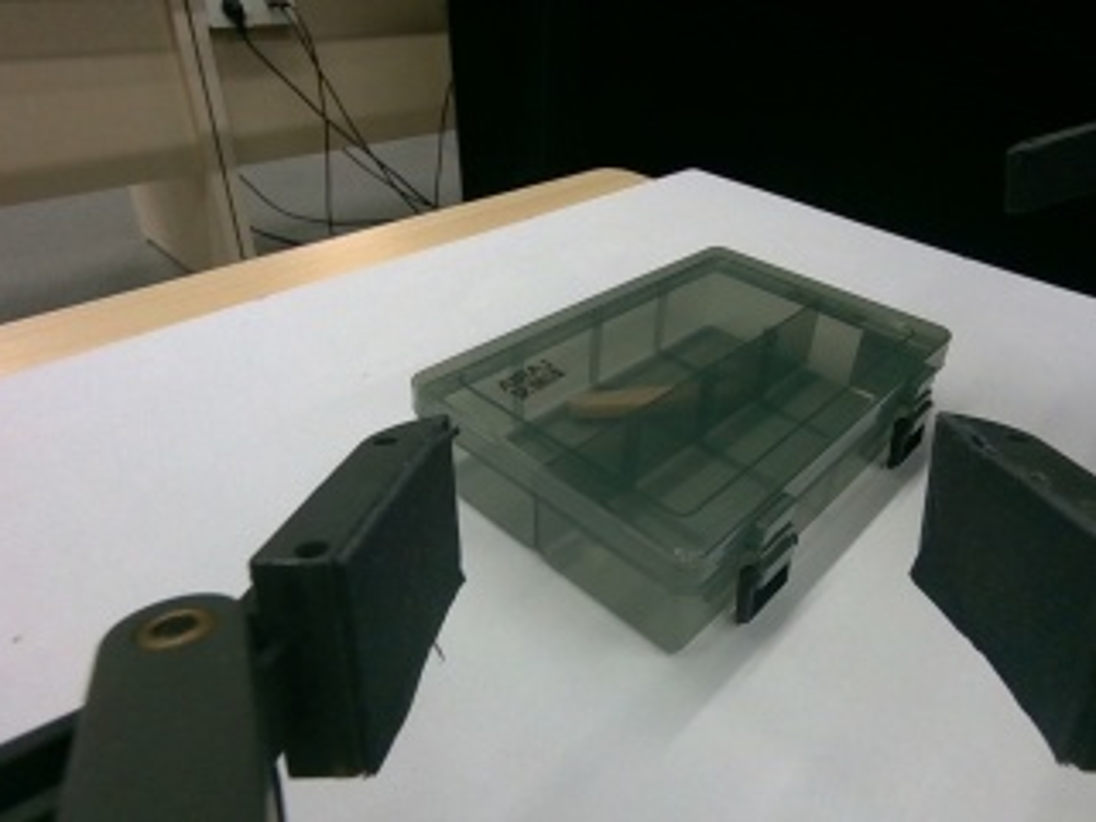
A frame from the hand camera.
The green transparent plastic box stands 1.7 inches high.
